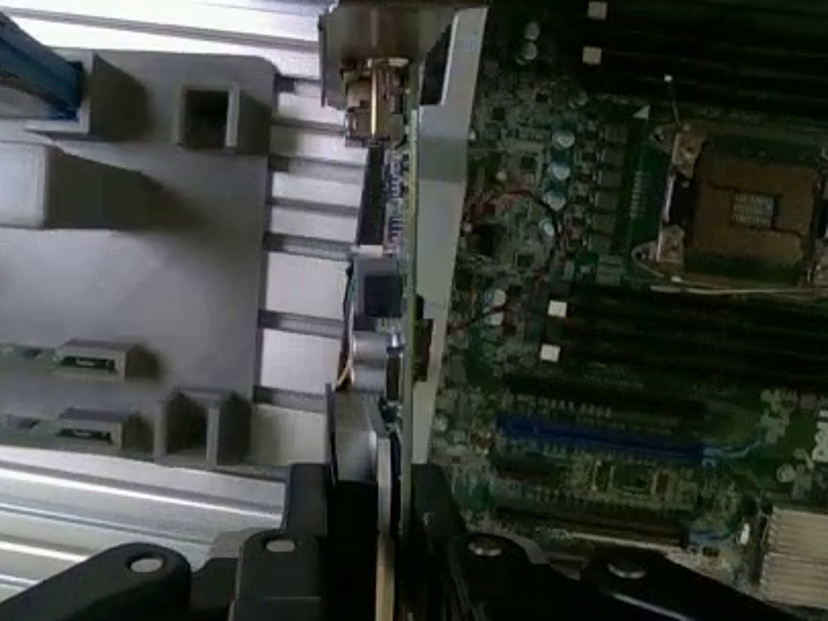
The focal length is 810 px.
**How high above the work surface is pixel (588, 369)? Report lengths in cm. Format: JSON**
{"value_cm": 2.1}

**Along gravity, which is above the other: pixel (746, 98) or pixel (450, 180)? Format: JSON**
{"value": "pixel (450, 180)"}

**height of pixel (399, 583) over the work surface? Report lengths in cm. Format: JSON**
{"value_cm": 27.5}

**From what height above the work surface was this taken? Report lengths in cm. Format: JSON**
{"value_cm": 40.9}

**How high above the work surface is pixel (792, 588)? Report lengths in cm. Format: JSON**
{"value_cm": 2.6}

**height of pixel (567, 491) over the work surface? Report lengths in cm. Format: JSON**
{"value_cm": 1.9}

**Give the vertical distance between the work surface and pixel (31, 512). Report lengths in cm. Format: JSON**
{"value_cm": 0.0}

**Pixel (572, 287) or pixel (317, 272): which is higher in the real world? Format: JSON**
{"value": "pixel (572, 287)"}

